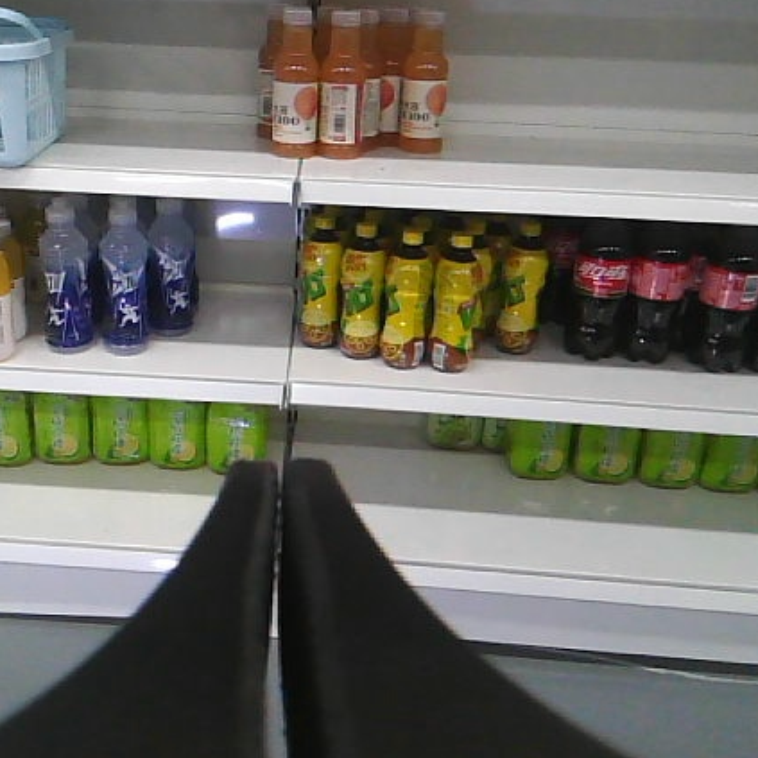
**Question:** In normalised coordinates running from -1 at the left edge to +1 at the right edge, is the coke's horizontal coordinate positive or negative?
**Answer:** positive

**Question:** To check whether a tray fits between them, you run a ruler from the coke toward the orange juice bottle at (344, 70). Which way in the picture does it point, right or left?
**Answer:** left

